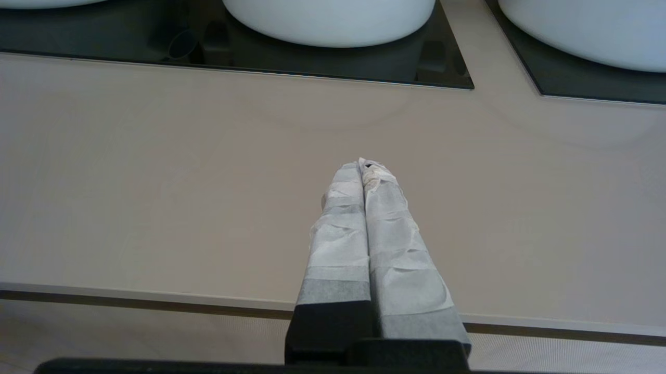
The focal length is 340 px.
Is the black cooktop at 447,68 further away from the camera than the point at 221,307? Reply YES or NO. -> YES
